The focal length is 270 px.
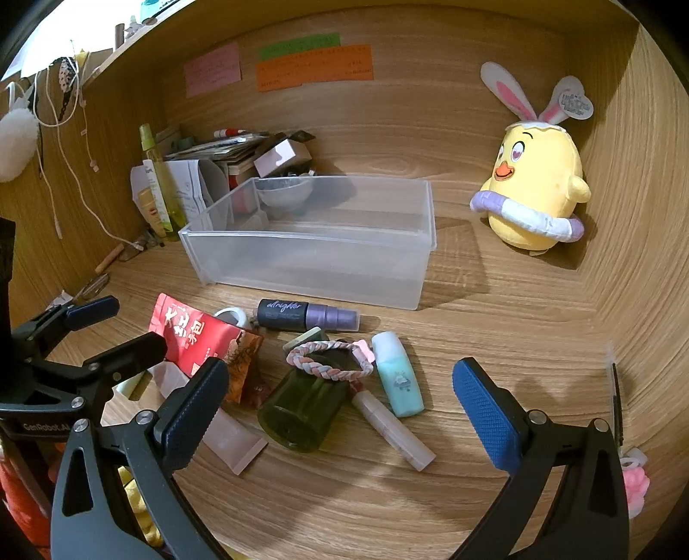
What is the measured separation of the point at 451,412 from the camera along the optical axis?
0.164 m

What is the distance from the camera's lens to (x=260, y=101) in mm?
383

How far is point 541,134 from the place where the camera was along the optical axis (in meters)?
0.209

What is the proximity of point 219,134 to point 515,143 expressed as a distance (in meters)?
0.508

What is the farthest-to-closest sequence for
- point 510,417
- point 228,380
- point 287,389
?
point 287,389 → point 228,380 → point 510,417

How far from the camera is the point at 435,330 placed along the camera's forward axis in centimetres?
22.4

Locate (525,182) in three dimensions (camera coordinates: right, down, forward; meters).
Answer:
(0.212, -0.119, 0.233)

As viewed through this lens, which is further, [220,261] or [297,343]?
[220,261]

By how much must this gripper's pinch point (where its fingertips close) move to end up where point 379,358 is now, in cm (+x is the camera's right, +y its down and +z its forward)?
(2.9, 1.8, 6.6)

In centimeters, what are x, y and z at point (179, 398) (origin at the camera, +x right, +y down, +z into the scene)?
(-5.3, 3.8, 7.1)

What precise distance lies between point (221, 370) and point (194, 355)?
0.115m

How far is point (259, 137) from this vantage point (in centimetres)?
36.5

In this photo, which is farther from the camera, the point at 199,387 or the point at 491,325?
the point at 491,325

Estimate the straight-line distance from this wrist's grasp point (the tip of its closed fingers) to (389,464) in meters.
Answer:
0.085

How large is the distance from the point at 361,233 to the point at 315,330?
0.192 meters

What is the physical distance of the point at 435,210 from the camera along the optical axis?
0.403m

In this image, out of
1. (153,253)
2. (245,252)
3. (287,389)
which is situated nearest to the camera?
(287,389)

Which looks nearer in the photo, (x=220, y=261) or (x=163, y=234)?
(x=220, y=261)

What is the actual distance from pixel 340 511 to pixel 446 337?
0.163 m

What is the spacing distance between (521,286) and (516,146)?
0.563 feet

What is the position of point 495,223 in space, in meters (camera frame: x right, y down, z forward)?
(0.200, -0.080, 0.292)

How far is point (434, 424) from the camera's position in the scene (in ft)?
0.523

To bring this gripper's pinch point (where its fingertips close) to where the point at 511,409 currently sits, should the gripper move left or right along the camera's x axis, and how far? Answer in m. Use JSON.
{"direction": "right", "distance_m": 0.055}

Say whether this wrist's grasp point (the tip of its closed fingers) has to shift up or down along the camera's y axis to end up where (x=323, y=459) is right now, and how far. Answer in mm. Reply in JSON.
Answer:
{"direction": "down", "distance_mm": 78}

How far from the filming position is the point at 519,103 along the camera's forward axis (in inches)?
9.47

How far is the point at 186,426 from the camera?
0.066m

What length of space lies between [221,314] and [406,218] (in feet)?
0.850
